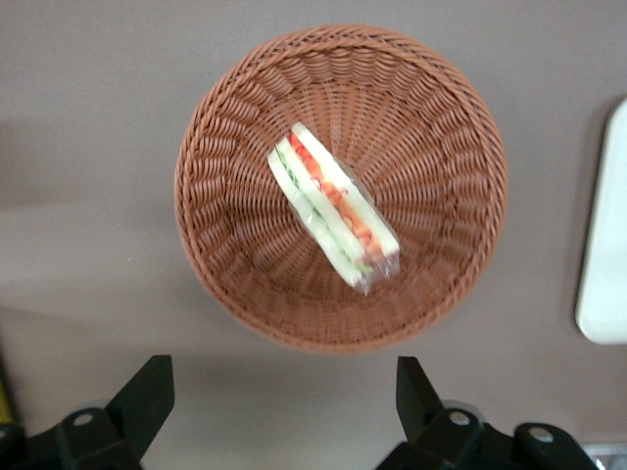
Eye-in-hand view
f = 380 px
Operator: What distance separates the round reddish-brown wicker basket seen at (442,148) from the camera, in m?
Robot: Roughly 0.360 metres.
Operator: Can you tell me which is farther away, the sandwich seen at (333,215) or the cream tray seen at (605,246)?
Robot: The cream tray.
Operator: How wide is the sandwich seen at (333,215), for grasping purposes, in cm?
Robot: Roughly 5.3 centimetres.
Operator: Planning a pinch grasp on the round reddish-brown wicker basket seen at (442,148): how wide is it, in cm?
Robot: Roughly 28.7 centimetres.
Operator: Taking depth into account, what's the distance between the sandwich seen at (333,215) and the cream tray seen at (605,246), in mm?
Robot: Roughly 315 millimetres.
